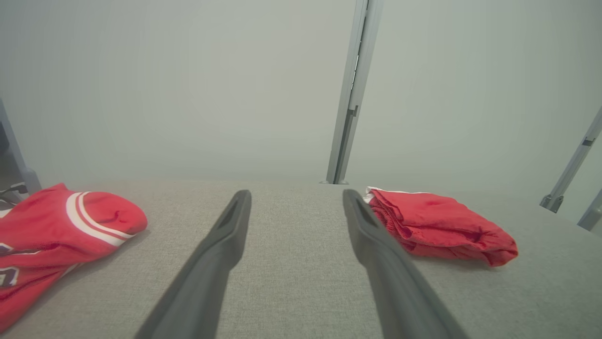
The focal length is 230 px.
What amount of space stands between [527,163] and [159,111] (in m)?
1.314

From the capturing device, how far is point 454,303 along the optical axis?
0.242 m

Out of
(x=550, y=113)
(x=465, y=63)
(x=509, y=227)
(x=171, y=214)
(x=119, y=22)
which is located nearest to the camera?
(x=171, y=214)

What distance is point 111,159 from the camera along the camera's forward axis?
2.197ft

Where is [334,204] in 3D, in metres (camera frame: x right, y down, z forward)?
(0.059, 0.042, 0.406)

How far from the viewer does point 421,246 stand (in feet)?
0.943

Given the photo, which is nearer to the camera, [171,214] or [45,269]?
[45,269]

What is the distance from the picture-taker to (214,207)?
1.176 ft

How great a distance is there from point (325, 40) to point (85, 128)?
2.328ft

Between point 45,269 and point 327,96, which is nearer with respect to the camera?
point 45,269

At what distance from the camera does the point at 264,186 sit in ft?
1.504

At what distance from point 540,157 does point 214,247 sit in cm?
126.1

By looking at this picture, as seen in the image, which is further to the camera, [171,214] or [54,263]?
[171,214]

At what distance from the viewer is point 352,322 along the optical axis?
21.6 cm

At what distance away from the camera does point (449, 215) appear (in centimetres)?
29.4

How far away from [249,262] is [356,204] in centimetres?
20.5

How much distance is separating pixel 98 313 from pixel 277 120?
588mm

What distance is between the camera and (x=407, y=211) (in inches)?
11.87

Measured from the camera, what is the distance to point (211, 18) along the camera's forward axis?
1.837 feet

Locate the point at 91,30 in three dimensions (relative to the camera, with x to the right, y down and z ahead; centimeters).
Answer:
(-51.2, -36.8, 53.0)

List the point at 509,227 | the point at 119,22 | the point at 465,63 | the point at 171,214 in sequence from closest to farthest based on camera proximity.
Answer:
the point at 171,214 → the point at 509,227 → the point at 119,22 → the point at 465,63

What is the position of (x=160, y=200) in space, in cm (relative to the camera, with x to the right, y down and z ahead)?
(-22.4, 3.2, 36.4)

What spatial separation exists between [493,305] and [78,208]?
0.479 metres
